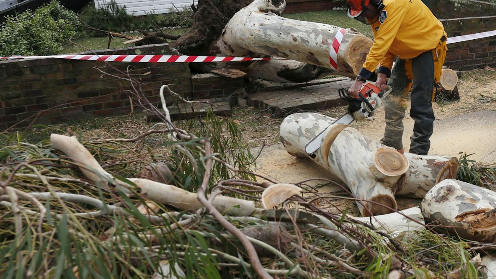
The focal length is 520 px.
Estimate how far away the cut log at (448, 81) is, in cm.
660.2
